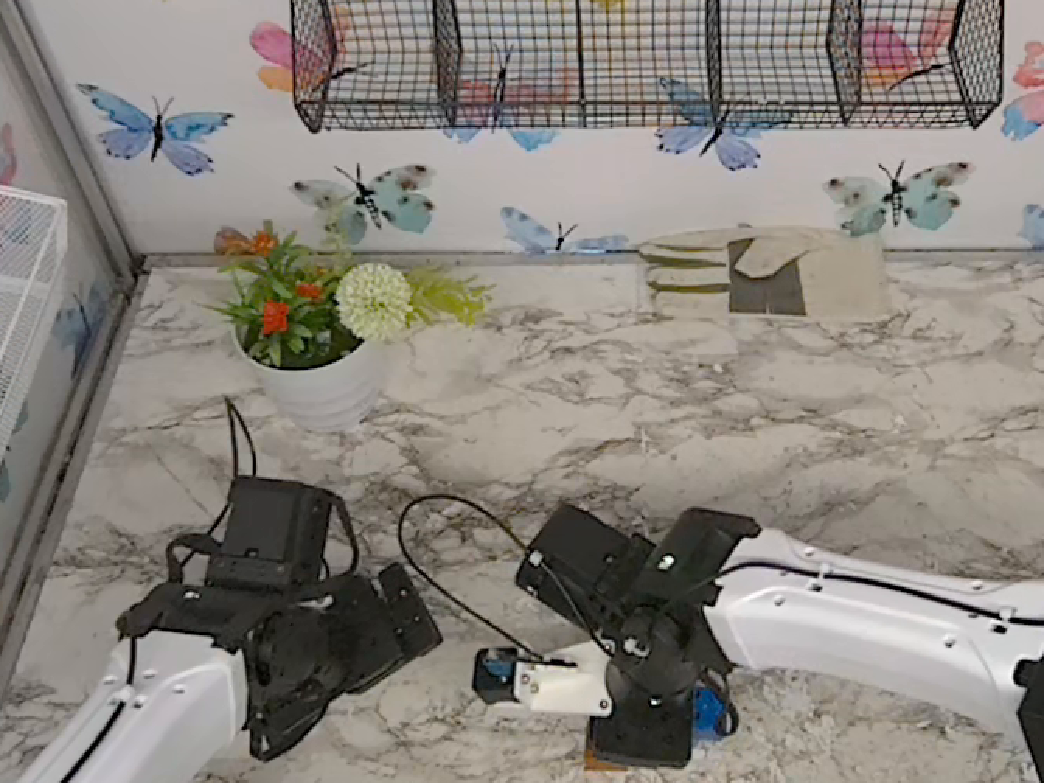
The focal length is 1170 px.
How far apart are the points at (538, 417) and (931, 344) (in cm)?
39.8
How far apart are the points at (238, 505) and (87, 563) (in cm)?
39.5
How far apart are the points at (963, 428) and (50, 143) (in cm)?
90.4
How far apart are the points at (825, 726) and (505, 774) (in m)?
0.252
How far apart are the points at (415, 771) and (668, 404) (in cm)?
41.0
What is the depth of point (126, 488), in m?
1.057
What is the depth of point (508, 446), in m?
1.090
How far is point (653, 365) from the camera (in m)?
1.146
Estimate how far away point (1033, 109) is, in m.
1.142
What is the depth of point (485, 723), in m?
0.919
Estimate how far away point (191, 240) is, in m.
1.248
